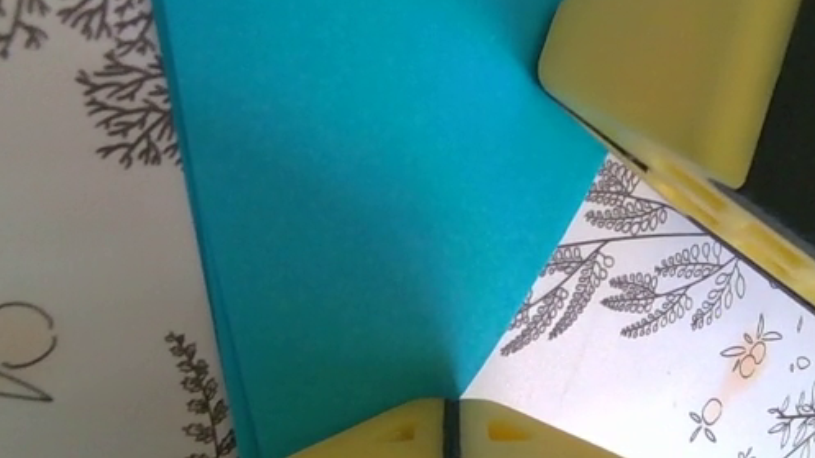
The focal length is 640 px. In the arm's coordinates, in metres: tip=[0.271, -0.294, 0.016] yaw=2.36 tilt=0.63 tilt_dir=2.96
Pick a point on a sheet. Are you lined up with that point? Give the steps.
Sheet: pixel (368, 163)
Spot straight below the gripper: (442, 424)
Gap right in the picture ≈ -0.012 m
Gap up in the picture ≈ 0.039 m
Picture right, in the arm's axes = (cos(yaw), sin(yaw)) = (cos(2.36), sin(2.36)) = (-0.710, 0.704)
Picture up, in the arm's axes = (-sin(yaw), cos(yaw)) = (-0.704, -0.710)
Move = gap right * picture right + gap up * picture up = -0.012 * (-0.710, 0.704) + 0.039 * (-0.704, -0.710) = (-0.019, -0.036) m
Target = tip + move = (0.271, -0.294) + (-0.019, -0.036) = (0.252, -0.330) m
Distance to move = sqrt((-0.019)^2 + (-0.036)^2) = 0.041 m
Lined up (within 0.02 m)? 0.041 >= 0.02, so no
